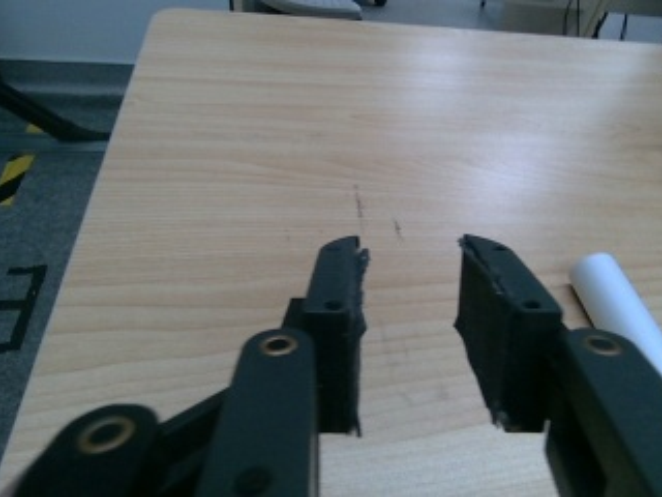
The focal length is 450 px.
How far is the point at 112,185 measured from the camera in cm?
26.7

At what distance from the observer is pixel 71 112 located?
1304 mm

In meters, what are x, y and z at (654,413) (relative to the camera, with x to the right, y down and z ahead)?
(0.040, 0.020, 0.052)

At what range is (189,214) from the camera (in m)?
0.255

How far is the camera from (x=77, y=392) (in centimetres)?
18.4

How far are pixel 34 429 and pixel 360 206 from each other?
7.33 inches

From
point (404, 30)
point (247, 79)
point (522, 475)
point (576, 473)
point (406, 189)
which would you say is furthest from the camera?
point (404, 30)

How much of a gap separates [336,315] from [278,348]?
11 millimetres

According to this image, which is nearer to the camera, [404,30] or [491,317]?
[491,317]

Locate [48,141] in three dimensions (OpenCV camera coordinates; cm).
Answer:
(-73.3, -27.8, 122.0)

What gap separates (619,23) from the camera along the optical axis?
158.9 cm

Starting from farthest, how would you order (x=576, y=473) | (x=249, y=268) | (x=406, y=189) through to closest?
(x=406, y=189), (x=249, y=268), (x=576, y=473)

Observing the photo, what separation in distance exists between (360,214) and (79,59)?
139.0 centimetres

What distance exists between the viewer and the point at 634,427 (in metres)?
0.050

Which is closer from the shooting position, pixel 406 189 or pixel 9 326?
pixel 406 189

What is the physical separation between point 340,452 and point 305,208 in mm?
139

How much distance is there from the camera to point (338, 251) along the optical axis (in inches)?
3.82

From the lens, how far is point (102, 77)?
1367mm

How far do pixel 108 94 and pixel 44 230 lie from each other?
554 mm

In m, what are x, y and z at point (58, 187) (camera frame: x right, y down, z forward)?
(-0.643, -0.145, 1.110)

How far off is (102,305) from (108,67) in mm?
1375

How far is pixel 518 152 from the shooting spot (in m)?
0.327

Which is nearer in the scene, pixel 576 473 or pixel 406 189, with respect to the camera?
pixel 576 473
